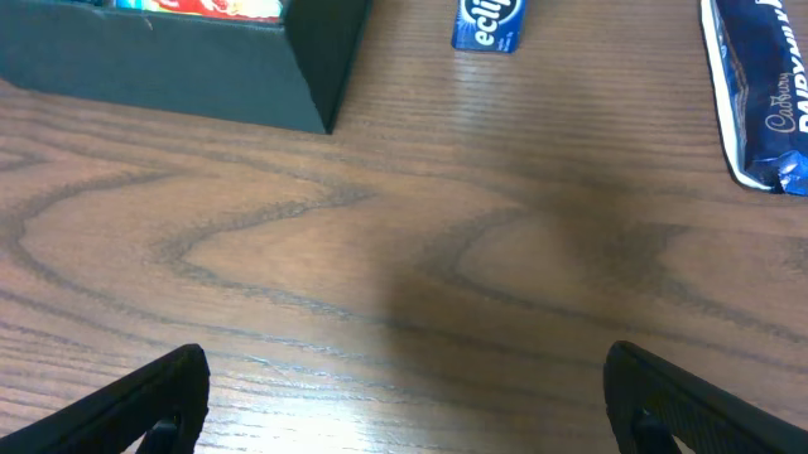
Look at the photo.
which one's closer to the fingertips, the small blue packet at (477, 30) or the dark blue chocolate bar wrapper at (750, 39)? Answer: small blue packet
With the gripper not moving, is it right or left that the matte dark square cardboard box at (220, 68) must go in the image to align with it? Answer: right
